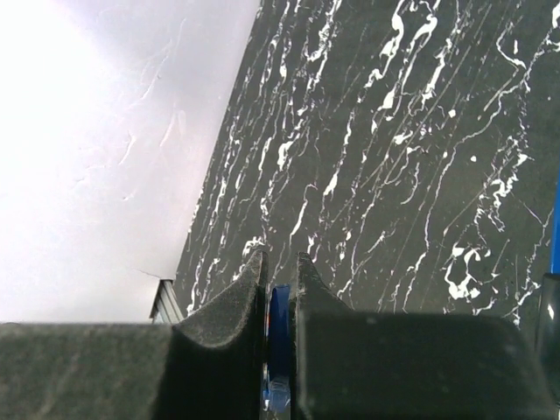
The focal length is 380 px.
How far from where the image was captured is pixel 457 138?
0.306m

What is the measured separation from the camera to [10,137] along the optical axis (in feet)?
2.087

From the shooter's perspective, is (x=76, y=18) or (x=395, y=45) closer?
(x=395, y=45)

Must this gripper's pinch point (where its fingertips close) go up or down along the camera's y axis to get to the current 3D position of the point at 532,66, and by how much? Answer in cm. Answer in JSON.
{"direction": "up", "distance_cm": 12.4}

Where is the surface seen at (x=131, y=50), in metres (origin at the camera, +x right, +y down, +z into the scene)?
(-0.255, -0.275, 0.669)

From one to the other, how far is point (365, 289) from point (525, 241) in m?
0.152

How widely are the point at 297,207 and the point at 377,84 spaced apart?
6.89 inches

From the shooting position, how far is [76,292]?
0.770m

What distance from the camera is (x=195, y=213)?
2.534 ft

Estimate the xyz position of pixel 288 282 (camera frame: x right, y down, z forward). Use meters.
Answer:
(0.003, 0.020, 0.107)

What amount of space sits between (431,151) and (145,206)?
60.1 centimetres

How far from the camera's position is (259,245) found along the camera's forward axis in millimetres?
542

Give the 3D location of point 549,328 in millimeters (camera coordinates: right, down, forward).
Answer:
(134, 59, 178)

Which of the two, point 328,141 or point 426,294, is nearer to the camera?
point 426,294

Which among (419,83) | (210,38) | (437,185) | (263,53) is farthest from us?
(210,38)

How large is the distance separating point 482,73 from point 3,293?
2.709 ft

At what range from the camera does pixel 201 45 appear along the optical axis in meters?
0.717

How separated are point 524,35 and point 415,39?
0.364ft

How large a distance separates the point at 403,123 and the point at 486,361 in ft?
1.166

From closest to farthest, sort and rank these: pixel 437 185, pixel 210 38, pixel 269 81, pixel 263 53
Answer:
pixel 437 185 < pixel 269 81 < pixel 263 53 < pixel 210 38

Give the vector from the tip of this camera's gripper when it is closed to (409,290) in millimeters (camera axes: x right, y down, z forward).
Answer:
(110, 50, 167)

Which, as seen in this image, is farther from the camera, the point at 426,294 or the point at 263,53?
the point at 263,53

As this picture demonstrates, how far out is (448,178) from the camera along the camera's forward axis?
0.305 meters

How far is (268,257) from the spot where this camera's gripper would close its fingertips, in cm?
36.8

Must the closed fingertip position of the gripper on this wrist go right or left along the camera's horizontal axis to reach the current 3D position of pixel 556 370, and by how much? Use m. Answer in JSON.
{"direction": "right", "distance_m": 0.130}

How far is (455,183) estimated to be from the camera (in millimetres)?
299

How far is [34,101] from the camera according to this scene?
63.3 centimetres
